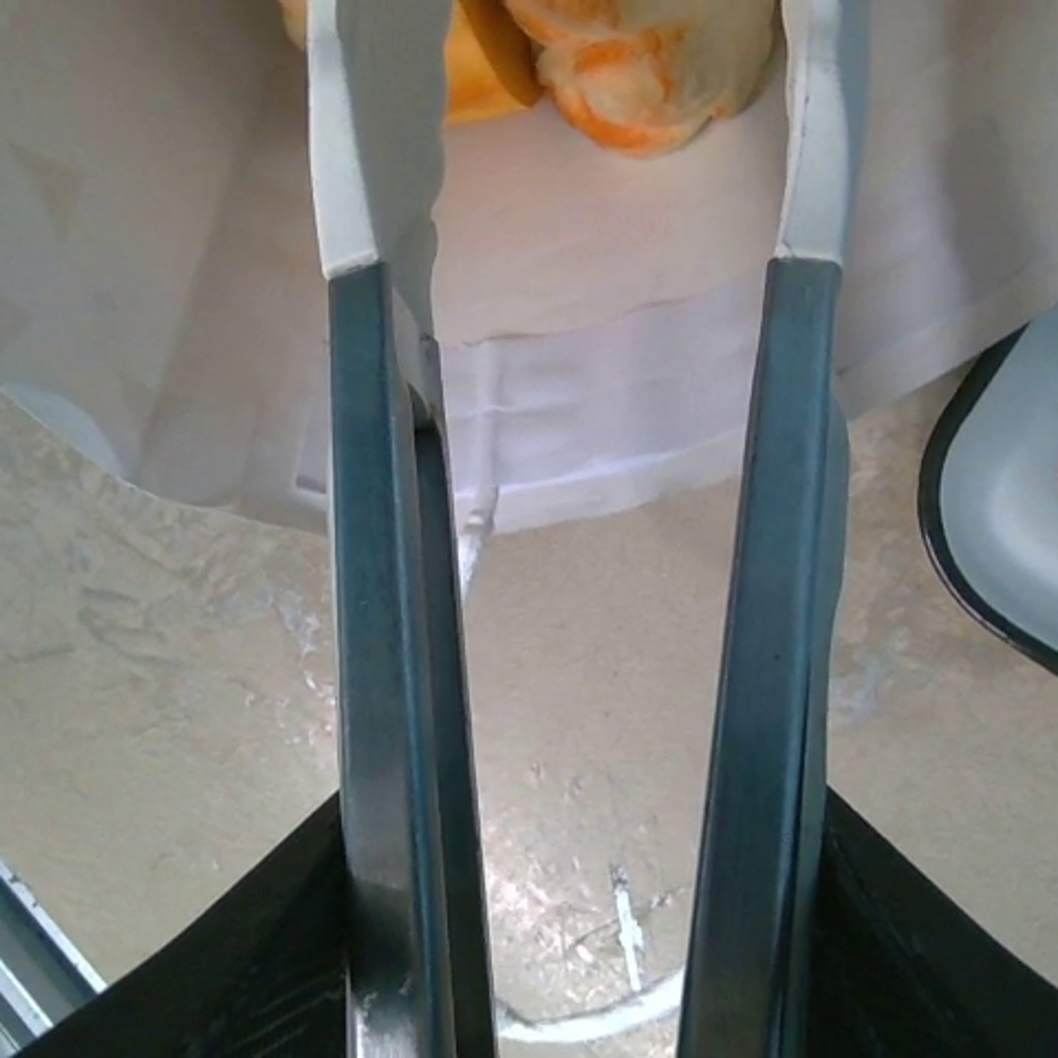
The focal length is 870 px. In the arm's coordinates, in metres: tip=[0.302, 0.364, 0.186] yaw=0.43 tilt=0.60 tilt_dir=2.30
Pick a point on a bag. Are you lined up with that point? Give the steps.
Bag: pixel (87, 170)
Where the gripper would land if lowered straight down: (699, 674)
Gap right in the picture ≈ -0.106 m
Gap up in the picture ≈ 0.108 m
Picture right, in the arm's axes = (cos(yaw), sin(yaw)) = (cos(0.43), sin(0.43)) = (0.909, 0.417)
Picture up, in the arm's axes = (-sin(yaw), cos(yaw)) = (-0.417, 0.909)
Move = gap right · picture right + gap up · picture up = -0.106 · (0.909, 0.417) + 0.108 · (-0.417, 0.909) = (-0.141, 0.054) m
Goal = tip + move = (0.302, 0.364) + (-0.141, 0.054) = (0.161, 0.418) m
Length of the move = √((-0.141)² + 0.054²) = 0.151 m
Lined up (within 0.02 m)? 0.151 ≥ 0.02, so no
